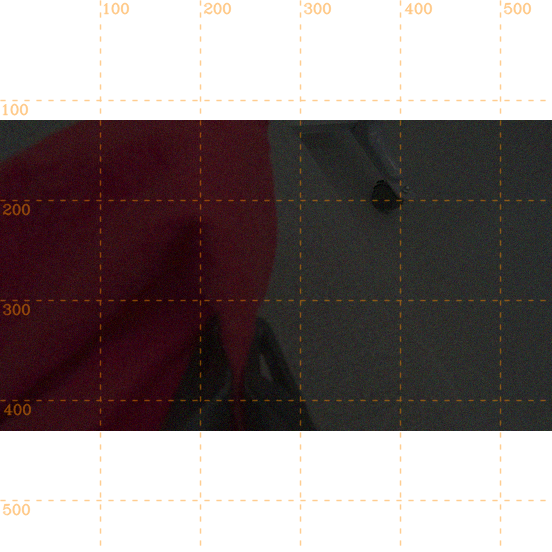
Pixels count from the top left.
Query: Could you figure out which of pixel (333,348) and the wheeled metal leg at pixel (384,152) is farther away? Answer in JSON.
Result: {"answer": "wheeled metal leg at pixel (384,152)"}
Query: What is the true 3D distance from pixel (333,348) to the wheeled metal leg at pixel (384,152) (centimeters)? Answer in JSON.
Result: {"answer_cm": 74.2}
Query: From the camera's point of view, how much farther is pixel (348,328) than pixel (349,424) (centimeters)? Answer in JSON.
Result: {"answer_cm": 3.1}
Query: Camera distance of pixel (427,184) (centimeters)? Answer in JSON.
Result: {"answer_cm": 88.7}
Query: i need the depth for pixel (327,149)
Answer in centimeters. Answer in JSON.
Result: {"answer_cm": 89.9}
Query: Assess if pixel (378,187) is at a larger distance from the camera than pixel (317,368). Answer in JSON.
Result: {"answer": true}
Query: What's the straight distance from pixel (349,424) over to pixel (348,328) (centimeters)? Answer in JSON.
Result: {"answer_cm": 5.0}
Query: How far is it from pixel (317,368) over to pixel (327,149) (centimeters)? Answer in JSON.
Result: {"answer_cm": 77.3}
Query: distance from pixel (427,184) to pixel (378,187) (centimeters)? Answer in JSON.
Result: {"answer_cm": 10.7}
